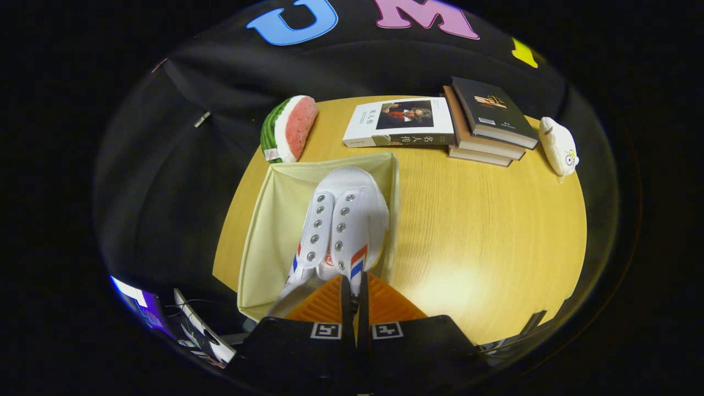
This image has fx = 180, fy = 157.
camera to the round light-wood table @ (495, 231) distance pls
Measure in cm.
28.1 centimetres
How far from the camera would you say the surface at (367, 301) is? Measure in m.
0.096 metres
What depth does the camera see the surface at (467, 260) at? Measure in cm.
27.9 centimetres
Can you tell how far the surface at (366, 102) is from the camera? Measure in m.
0.521 metres
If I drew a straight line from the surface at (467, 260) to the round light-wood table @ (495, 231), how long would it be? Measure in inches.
3.6 inches
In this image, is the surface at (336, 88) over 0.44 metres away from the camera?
yes
